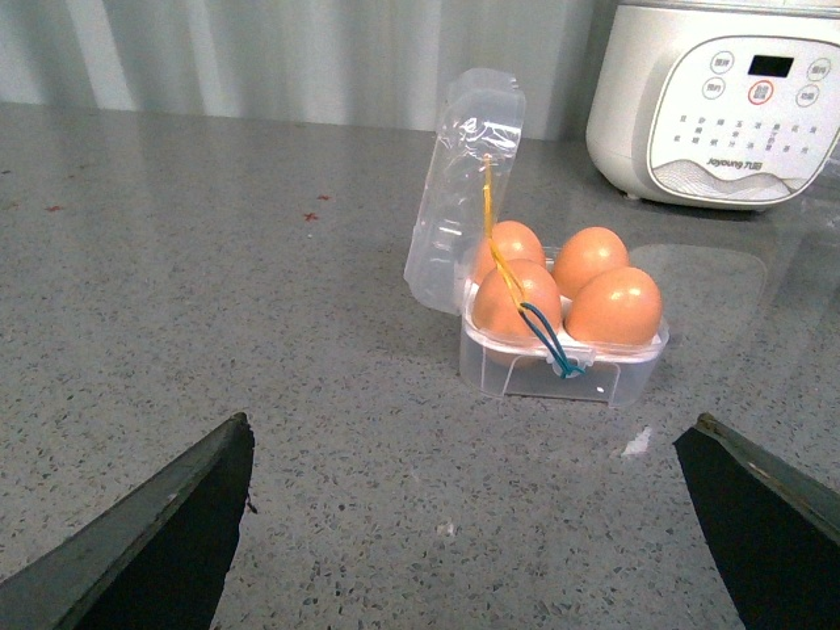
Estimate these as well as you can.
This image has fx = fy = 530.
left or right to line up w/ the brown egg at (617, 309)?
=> right
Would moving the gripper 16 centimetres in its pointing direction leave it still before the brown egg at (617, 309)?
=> no
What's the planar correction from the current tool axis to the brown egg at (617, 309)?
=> right by 8.0 centimetres, down by 4.3 centimetres
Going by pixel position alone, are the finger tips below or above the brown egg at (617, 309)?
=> below
